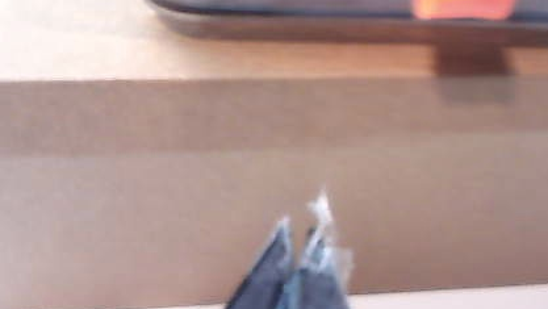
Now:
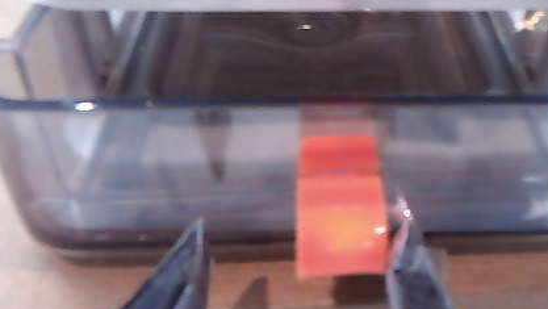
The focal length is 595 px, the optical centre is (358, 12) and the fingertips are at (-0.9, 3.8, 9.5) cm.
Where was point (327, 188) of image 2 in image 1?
out of view
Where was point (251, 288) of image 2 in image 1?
[357, 61]
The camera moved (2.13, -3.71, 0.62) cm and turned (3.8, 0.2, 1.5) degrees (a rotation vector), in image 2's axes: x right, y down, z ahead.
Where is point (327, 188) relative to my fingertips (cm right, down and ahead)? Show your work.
In image 1: out of view, so can't triangulate
Depth ≈ 10.6 cm
Right of the camera = (x − centre x) × depth ÷ focal length = (327 − 358) × 10.6 ÷ 595 = -0.6 cm
Down from the camera = (y − centre y) × depth ÷ focal length = (188 − 12) × 10.6 ÷ 595 = 3.1 cm
Offset = (right, down, depth) − fingertips = (-0.6, 3.1, 10.6) − (-0.9, 3.8, 9.5) = (0.3, -0.7, 1.1) cm
Would closing now pinch that exact spot? maybe
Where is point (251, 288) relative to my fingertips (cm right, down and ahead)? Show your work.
In image 1: (357, 61)
Lens distortion: small
Without the rotation = (357, 61) rotated by (-3.8, -0.2, -1.5) degrees = (357, 101)
Parallax in y = 101 − 288 = -187 px
Pixels from centre = 101 − 12 = 89 px
Depth = (focal length × move down − pixels from centre × move ahead) ÷ parallax = (595 × (-3.71) − 89 × 0.62) ÷ (-187) = (-2207.45 − 55.18) ÷ (-187) = -2262.63 ÷ (-187) = 12.1 cm
Right of the camera = (x − centre x) × depth ÷ focal length = (251 − 358) × 12.1 ÷ 595 = -2.2 cm
Down from the camera = (y − centre y) × depth ÷ focal length = (288 − 12) × 12.1 ÷ 595 = 5.6 cm
Offset = (right, down, depth) − fingertips = (-2.2, 5.6, 12.1) − (-0.9, 3.8, 9.5) = (-1.3, 1.8, 2.6) cm
Would closing now pinch that exact spot? no
